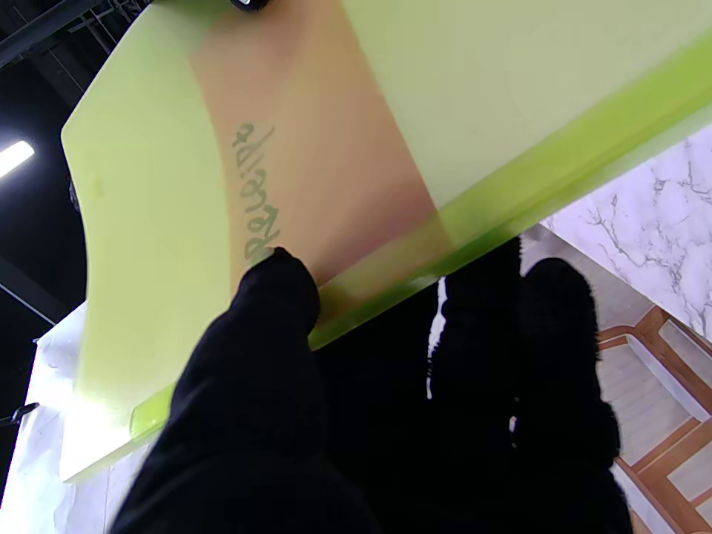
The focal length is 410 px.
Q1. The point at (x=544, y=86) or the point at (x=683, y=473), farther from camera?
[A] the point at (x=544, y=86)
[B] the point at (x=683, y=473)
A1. [B]

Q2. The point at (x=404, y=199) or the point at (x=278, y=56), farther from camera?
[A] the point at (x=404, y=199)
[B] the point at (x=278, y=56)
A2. [B]

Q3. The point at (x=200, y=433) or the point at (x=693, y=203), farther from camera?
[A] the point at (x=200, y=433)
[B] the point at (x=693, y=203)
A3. [B]

